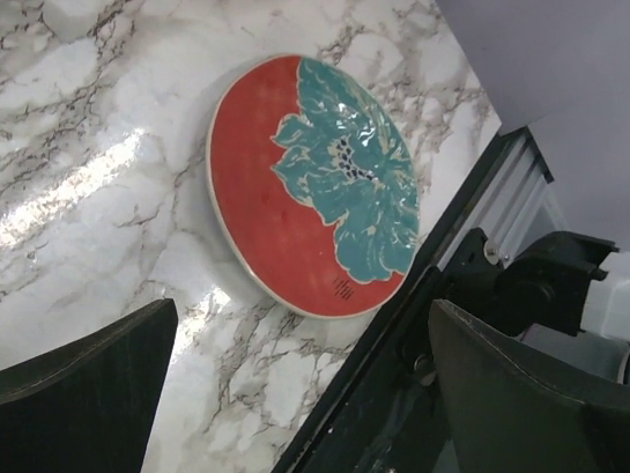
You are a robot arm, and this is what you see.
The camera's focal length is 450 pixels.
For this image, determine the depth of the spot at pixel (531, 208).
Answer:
612 millimetres
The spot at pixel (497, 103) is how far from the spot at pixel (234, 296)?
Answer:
497 millimetres
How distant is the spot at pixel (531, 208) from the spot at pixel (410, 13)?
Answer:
299 millimetres
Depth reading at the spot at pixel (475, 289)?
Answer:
423 millimetres
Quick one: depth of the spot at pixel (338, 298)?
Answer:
358 millimetres
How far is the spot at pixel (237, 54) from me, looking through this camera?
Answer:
367 millimetres
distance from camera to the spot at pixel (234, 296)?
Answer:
327 millimetres
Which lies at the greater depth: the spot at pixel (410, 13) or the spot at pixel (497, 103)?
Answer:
the spot at pixel (497, 103)
